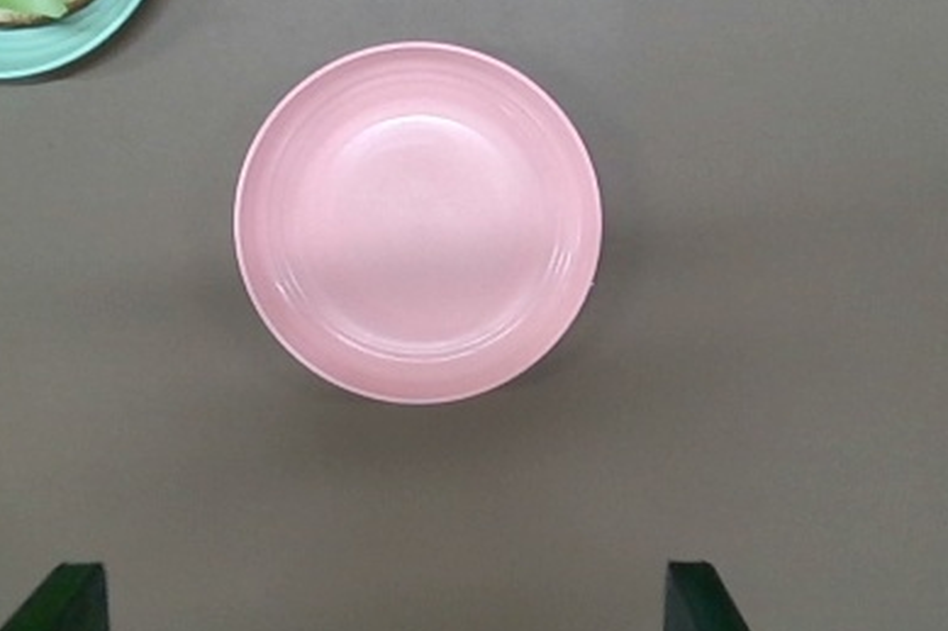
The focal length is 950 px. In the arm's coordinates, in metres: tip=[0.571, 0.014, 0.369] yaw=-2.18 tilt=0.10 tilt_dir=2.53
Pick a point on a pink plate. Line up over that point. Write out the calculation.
Pink plate: at (417, 198)
Going straight down, the gripper lands at: (430, 215)
Error right in the picture ≈ -0.007 m
Error up in the picture ≈ 0.010 m
Picture right, in the arm's axes = (cos(yaw), sin(yaw)) = (cos(-2.18), sin(-2.18)) = (-0.572, -0.820)
Picture up, in the arm's axes = (-sin(yaw), cos(yaw)) = (0.820, -0.572)
Move = error right × picture right + error up × picture up = -0.007 × (-0.572, -0.820) + 0.010 × (0.820, -0.572) = (0.012, 0.000) m
Target = tip + move = (0.571, 0.014) + (0.012, 0.000) = (0.583, 0.014) m
Distance to move = √(0.012² + 0.000²) = 0.012 m
Lined up to begin with (within 0.02 m)? 0.012 < 0.02, so yes
